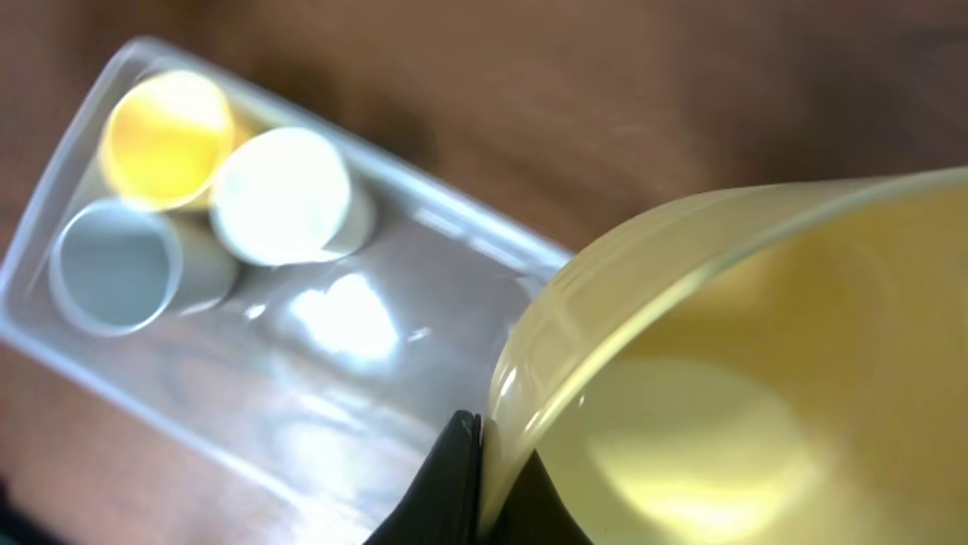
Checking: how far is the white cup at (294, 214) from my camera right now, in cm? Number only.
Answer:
27.8
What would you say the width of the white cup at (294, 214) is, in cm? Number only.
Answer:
8.5
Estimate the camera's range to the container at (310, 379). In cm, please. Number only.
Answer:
36.4
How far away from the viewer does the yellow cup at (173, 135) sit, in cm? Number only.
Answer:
29.3
